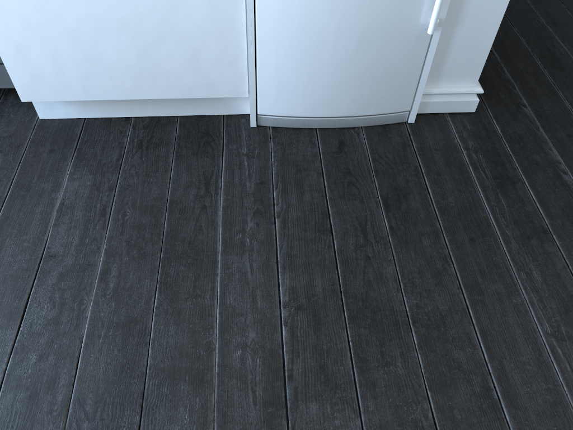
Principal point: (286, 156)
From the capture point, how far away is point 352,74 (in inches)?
65.8

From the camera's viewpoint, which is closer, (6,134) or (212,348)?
(212,348)

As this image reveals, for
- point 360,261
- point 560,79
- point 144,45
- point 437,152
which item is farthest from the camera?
point 560,79

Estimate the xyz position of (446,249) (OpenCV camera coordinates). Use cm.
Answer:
(49, 29, 150)

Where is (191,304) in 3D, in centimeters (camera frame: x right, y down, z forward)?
(-26, 41, 135)

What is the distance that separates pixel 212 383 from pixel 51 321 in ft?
1.54

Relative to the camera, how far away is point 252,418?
116cm

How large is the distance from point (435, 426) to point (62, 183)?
4.30 feet

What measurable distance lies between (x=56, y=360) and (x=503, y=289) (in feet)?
4.02

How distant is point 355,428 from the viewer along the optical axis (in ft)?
3.80

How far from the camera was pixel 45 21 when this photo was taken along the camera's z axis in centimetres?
148

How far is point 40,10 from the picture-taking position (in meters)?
1.45

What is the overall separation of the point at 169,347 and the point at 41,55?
99 centimetres

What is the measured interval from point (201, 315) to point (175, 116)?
2.69 ft

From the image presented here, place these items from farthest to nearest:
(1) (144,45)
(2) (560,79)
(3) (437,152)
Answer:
(2) (560,79), (3) (437,152), (1) (144,45)

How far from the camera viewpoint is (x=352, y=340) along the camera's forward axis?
130cm

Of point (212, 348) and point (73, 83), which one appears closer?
point (212, 348)

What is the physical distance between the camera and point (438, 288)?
1411 mm

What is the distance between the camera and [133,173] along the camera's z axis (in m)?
1.67

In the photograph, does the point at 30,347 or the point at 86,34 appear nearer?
the point at 30,347

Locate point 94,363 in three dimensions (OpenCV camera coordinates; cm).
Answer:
(-48, 52, 124)

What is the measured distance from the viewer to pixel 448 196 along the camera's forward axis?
165cm

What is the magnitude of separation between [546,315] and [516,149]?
0.65 meters
